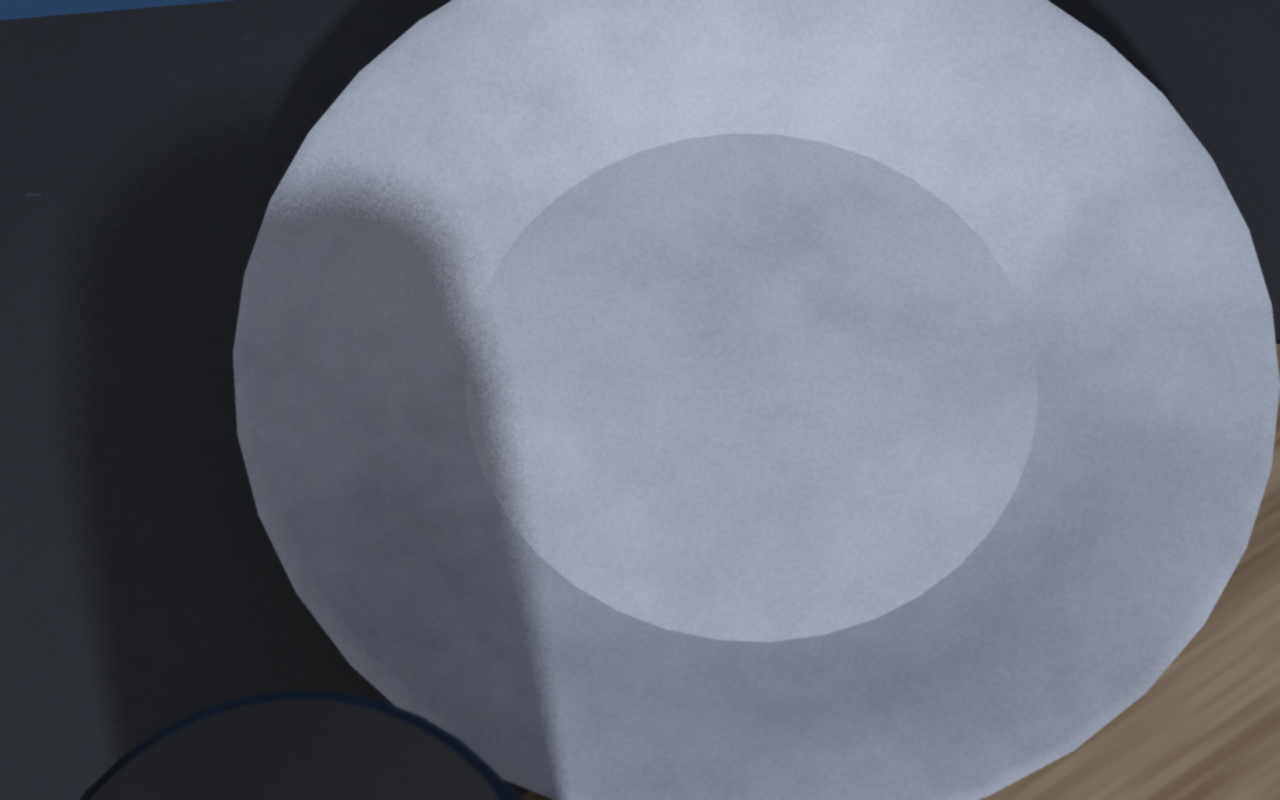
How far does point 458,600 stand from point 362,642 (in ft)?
0.075

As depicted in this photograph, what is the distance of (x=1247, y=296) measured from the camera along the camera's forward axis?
439mm

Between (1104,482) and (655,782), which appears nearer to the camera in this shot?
(655,782)

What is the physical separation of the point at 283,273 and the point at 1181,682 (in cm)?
19.5

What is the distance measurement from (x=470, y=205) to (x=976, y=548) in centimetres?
12.8

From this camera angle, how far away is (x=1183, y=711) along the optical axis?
1.389ft

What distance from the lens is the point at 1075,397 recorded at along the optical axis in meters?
0.446

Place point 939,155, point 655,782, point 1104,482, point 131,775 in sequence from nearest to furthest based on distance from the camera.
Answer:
point 131,775 → point 655,782 → point 1104,482 → point 939,155

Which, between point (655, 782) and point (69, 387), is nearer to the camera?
point (655, 782)

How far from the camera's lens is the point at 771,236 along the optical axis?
46.8cm

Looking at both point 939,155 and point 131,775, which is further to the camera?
point 939,155

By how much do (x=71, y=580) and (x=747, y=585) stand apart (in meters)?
0.135

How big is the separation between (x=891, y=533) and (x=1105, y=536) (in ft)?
0.136

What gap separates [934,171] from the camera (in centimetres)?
47.3

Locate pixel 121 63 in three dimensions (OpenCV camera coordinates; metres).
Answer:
(-0.117, -0.076, 0.497)

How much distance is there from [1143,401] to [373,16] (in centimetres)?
19.4

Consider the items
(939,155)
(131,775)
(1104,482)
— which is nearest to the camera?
(131,775)

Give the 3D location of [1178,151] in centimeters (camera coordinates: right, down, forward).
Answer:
(11.1, -5.1, 45.5)

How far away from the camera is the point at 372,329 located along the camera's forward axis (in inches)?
17.72

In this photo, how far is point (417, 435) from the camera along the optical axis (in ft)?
1.454

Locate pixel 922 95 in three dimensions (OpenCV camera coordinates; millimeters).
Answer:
(61, -66, 476)

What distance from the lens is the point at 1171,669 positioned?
42.7 centimetres

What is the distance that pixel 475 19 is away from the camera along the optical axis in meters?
0.474
